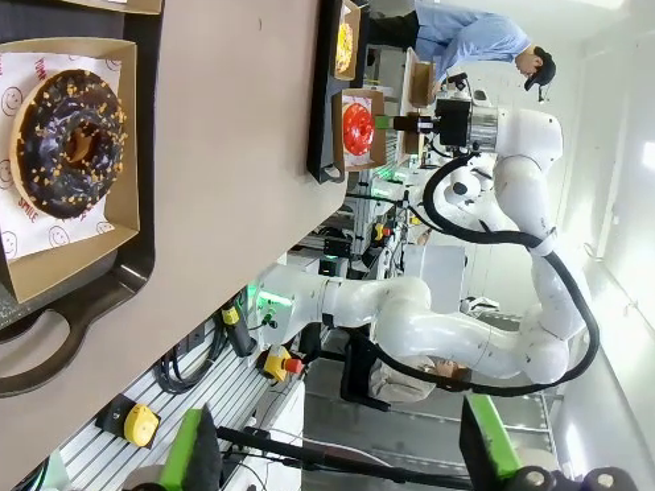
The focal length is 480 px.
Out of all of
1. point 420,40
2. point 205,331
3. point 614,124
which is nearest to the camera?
point 205,331

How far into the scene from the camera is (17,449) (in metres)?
0.271

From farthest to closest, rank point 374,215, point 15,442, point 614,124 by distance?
1. point 614,124
2. point 374,215
3. point 15,442

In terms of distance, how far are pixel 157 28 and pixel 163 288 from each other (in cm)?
25.1

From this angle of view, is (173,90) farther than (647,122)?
No

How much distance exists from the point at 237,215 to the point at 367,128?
0.349 meters

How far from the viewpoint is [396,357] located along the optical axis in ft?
3.323

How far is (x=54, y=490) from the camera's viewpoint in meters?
0.453

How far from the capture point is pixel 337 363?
13.825ft

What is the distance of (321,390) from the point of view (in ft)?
14.028

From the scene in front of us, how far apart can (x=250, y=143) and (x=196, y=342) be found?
0.400m

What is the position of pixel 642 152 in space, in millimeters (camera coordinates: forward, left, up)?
(3086, -2417, 735)

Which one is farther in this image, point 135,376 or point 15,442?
point 135,376

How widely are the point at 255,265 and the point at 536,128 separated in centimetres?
54.8

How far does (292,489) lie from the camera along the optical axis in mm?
1387

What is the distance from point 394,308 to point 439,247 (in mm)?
1897

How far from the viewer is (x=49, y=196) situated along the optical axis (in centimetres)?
25.2

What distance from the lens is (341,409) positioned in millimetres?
4200

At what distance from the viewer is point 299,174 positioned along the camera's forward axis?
32.77 inches

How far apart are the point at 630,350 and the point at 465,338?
2.711 meters

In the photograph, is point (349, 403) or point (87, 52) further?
point (349, 403)

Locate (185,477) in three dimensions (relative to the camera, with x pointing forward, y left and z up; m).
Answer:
(0.100, 0.034, -0.054)

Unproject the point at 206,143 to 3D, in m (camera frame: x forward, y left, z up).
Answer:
(0.508, 0.133, 0.112)
